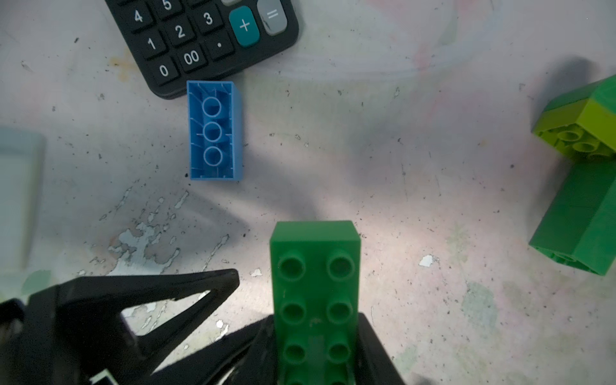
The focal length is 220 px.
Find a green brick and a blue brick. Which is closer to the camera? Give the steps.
Green brick: pixel (332, 269), depth ~ 7.4 cm
Blue brick: pixel (215, 98), depth ~ 15.3 cm
Depths: 7.4 < 15.3
Closer: green brick
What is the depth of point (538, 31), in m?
0.182
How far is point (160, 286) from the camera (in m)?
0.116
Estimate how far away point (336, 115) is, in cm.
17.8
